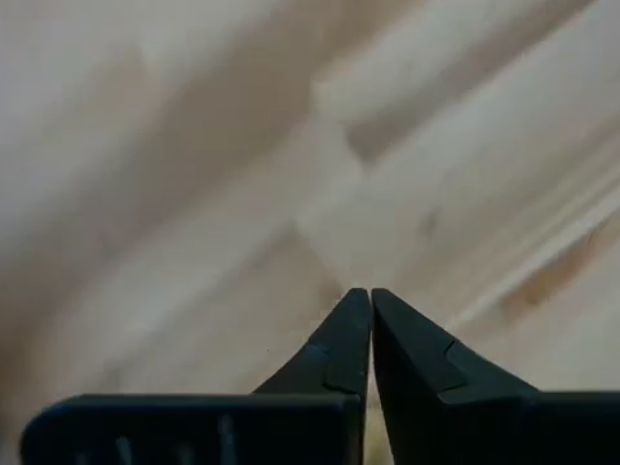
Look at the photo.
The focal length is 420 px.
Along the viewing direction, how far away is the surface at (474, 115), in millimeters? Digits only.
193

distance from camera to the surface at (164, 354), in millimeters? Digits only.
193

How far is the surface at (122, 297) from the surface at (474, 115), in millimeters? Digits only.
181

What distance separates the surface at (164, 119) from the camera, in millimeters? Digits only.
184

Camera-to-surface at (561, 78) range, in millimeters? Digits only.
195

